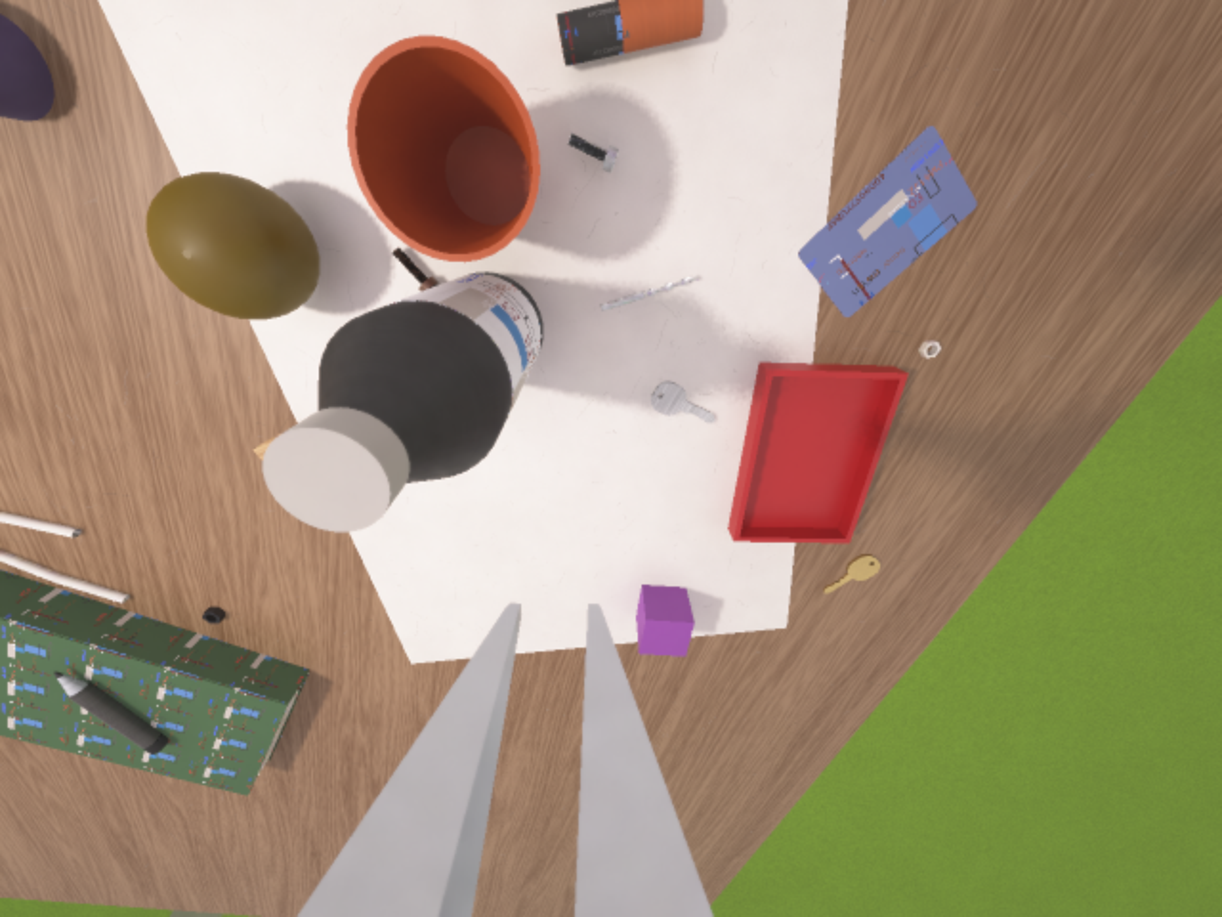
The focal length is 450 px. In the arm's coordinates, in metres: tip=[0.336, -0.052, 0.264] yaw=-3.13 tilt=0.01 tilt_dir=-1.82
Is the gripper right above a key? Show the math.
Key: at (676, 402)
Where the gripper would land: (582, 370)
Gap right in the picture ≈ 0.063 m
Gap up in the picture ≈ -0.019 m
Picture right, in the arm's axes = (cos(yaw), sin(yaw)) = (cos(-3.13), sin(-3.13)) = (-1.000, -0.012)
Picture up, in the arm's axes = (-sin(yaw), cos(yaw)) = (0.012, -1.000)
Move = gap right × picture right + gap up × picture up = 0.063 × (-1.000, -0.012) + (-0.019) × (0.012, -1.000) = (-0.063, 0.018) m
New position = tip + move = (0.336, -0.052) + (-0.063, 0.018) = (0.273, -0.034) m
Length of the move = √((-0.063)² + 0.018²) = 0.066 m
Lined up (within 0.02 m)? 0.066 ≥ 0.02, so no
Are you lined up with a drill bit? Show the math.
Drill bit: at (646, 293)
Where the gripper would land: (582, 370)
Gap right in the picture ≈ 0.038 m
Gap up in the picture ≈ 0.050 m
Picture right, in the arm's axes = (cos(yaw), sin(yaw)) = (cos(-3.13), sin(-3.13)) = (-1.000, -0.012)
Picture up, in the arm's axes = (-sin(yaw), cos(yaw)) = (0.012, -1.000)
Move = gap right × picture right + gap up × picture up = 0.038 × (-1.000, -0.012) + 0.050 × (0.012, -1.000) = (-0.037, -0.050) m
New position = tip + move = (0.336, -0.052) + (-0.037, -0.050) = (0.299, -0.102) m
Length of the move = √((-0.037)² + (-0.050)²) = 0.062 m
Lined up (within 0.02 m)? 0.062 ≥ 0.02, so no
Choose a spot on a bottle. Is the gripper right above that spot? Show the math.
Bottle: at (405, 400)
Where the gripper would land: (582, 370)
Gap right in the picture ≈ -0.046 m
Gap up in the picture ≈ 0.038 m (as if seen from straight overhead; perspective puts the point's pixel below the landing spot)
Picture right, in the arm's axes = (cos(yaw), sin(yaw)) = (cos(-3.13), sin(-3.13)) = (-1.000, -0.012)
Picture up, in the arm's axes = (-sin(yaw), cos(yaw)) = (0.012, -1.000)
Move = gap right × picture right + gap up × picture up = -0.046 × (-1.000, -0.012) + 0.038 × (0.012, -1.000) = (0.046, -0.037) m
New position = tip + move = (0.336, -0.052) + (0.046, -0.037) = (0.382, -0.089) m
Length of the move = √(0.046² + (-0.037)²) = 0.059 m
Lined up (within 0.02 m)? 0.059 ≥ 0.02, so no
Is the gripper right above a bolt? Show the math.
Bolt: at (415, 270)
Where the gripper would land: (582, 370)
Gap right in the picture ≈ -0.095 m
Gap up in the picture ≈ 0.058 m
Picture right, in the arm's axes = (cos(yaw), sin(yaw)) = (cos(-3.13), sin(-3.13)) = (-1.000, -0.012)
Picture up, in the arm's axes = (-sin(yaw), cos(yaw)) = (0.012, -1.000)
Move = gap right × picture right + gap up × picture up = -0.095 × (-1.000, -0.012) + 0.058 × (0.012, -1.000) = (0.096, -0.057) m
New position = tip + move = (0.336, -0.052) + (0.096, -0.057) = (0.432, -0.109) m
Length of the move = √(0.096² + (-0.057)²) = 0.112 m
Lined up (within 0.02 m)? 0.112 ≥ 0.02, so no
